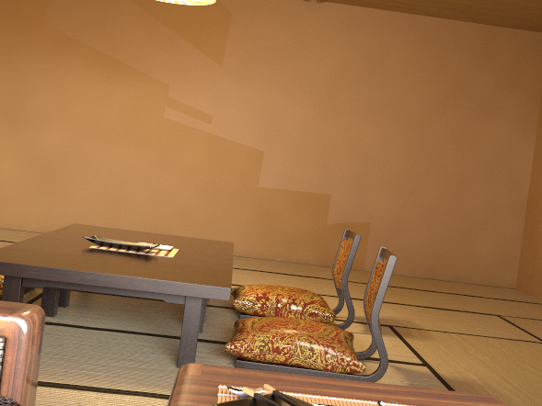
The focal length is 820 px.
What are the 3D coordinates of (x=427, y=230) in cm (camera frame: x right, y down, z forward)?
(151, 26, 782)

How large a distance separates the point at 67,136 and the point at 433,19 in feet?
11.9

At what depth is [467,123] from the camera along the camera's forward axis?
7791 millimetres

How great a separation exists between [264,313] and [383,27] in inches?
163

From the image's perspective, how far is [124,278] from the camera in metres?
3.15

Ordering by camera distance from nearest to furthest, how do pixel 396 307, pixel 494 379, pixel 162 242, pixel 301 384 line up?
1. pixel 301 384
2. pixel 494 379
3. pixel 162 242
4. pixel 396 307

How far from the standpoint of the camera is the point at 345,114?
7.74m

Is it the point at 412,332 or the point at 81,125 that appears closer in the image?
the point at 412,332

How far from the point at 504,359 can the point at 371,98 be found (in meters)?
3.94

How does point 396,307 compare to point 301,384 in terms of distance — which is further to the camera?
point 396,307

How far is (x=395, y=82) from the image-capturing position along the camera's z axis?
7.75 m

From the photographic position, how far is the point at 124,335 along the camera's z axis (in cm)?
375

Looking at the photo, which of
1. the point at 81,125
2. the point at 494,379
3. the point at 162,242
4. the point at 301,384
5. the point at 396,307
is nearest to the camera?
the point at 301,384

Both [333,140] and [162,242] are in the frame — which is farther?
[333,140]

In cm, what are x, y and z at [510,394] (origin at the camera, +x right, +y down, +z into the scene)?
(103, 83, 349)

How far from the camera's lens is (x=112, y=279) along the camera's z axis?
3.15m

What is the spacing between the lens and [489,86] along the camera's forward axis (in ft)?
25.5

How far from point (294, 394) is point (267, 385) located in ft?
0.22

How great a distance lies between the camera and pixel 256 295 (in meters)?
4.48

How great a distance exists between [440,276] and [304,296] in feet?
11.7

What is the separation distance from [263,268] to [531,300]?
2352 mm

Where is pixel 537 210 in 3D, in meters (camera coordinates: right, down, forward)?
(2.49, 0.07, 7.54)

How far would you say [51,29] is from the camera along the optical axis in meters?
7.60
